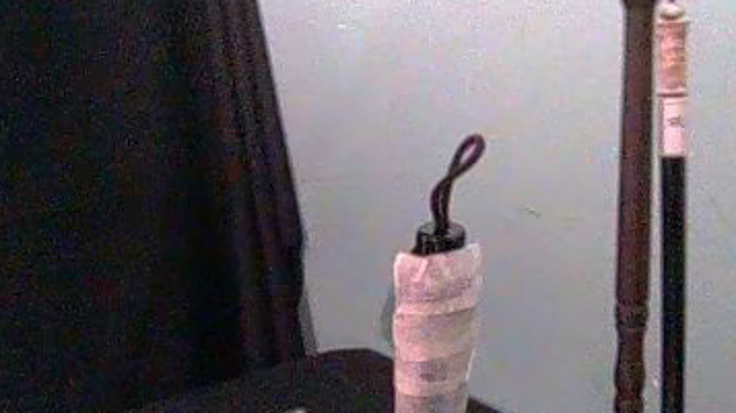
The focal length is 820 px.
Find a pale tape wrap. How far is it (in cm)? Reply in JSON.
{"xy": [440, 283], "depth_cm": 11.6}
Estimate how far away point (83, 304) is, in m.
0.908
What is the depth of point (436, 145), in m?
0.704
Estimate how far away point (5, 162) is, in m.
0.846
